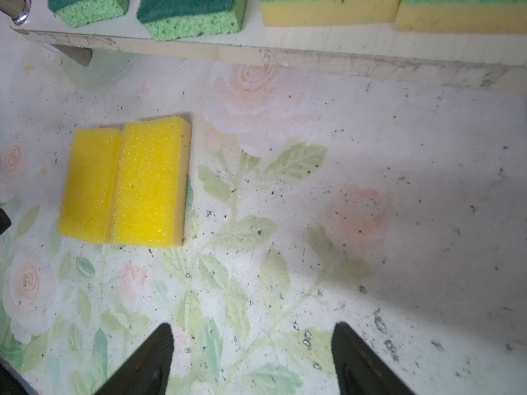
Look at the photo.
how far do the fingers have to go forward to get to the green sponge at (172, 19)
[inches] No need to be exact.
about 4 inches
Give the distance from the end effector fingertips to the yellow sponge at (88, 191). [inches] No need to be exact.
about 9 inches
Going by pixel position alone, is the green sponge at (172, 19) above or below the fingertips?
above
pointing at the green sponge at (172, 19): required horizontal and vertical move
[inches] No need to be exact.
left by 2 inches, up by 5 inches
